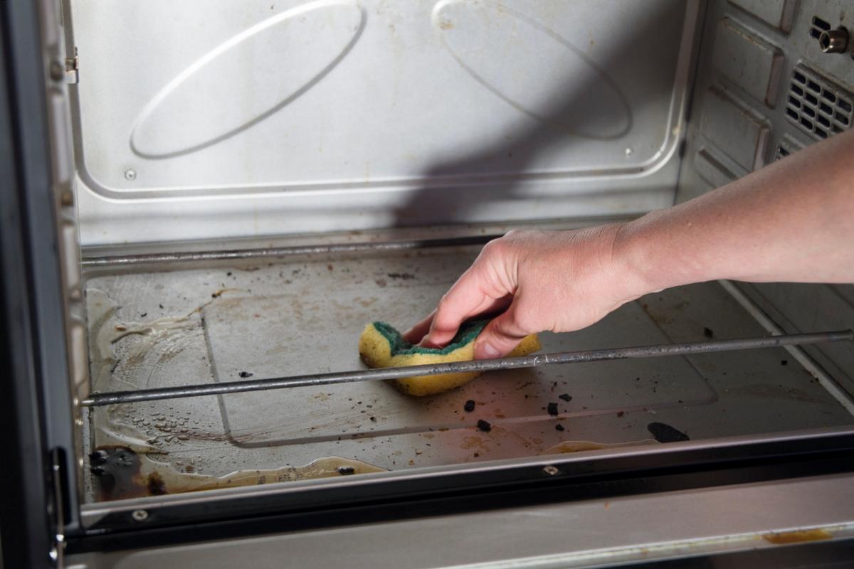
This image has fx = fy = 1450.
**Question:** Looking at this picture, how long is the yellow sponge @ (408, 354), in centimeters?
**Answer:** 10.0cm.

